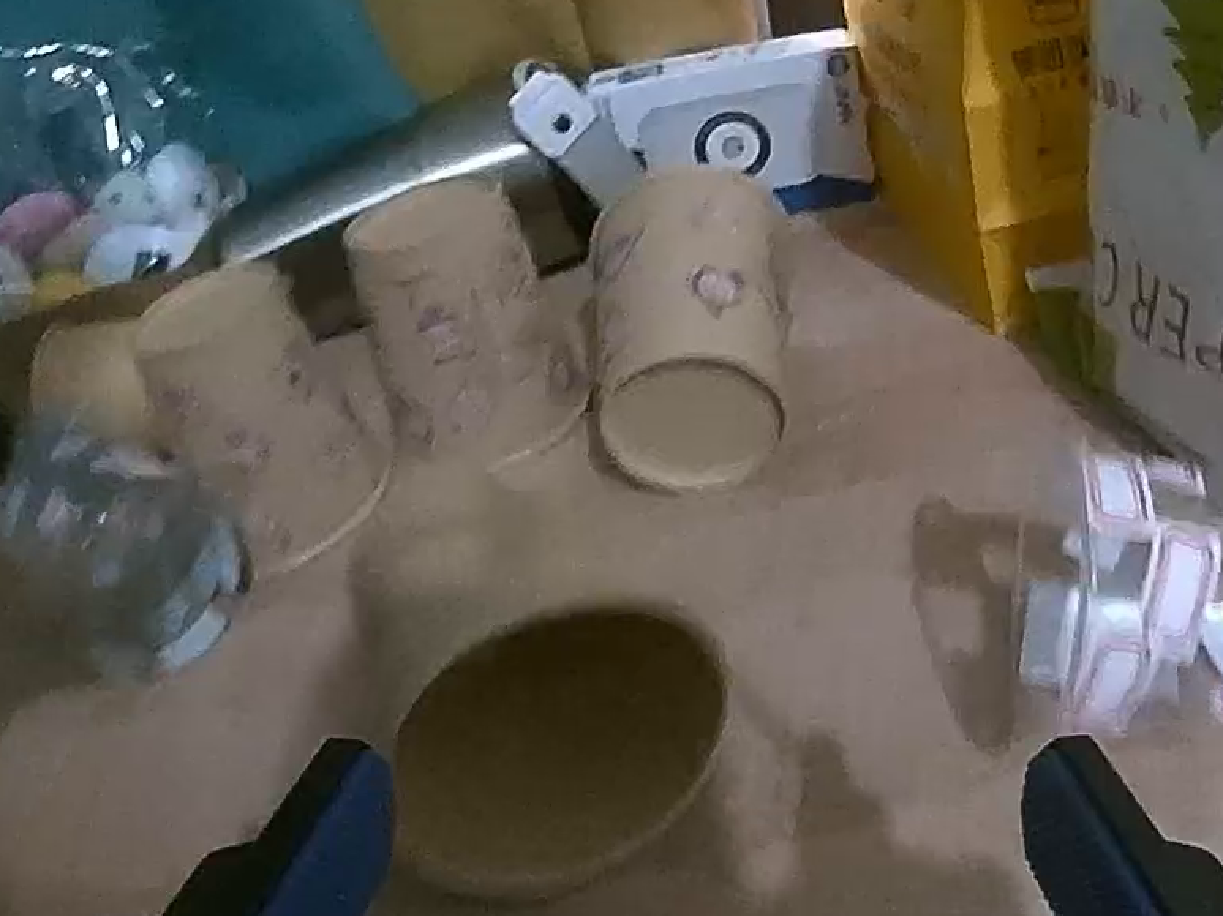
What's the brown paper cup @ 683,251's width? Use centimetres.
Around 5.4 centimetres across.
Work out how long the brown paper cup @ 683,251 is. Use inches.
It measures roughly 4.0 inches.
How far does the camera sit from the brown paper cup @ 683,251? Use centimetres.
The brown paper cup @ 683,251 sits about 28.0 centimetres away.
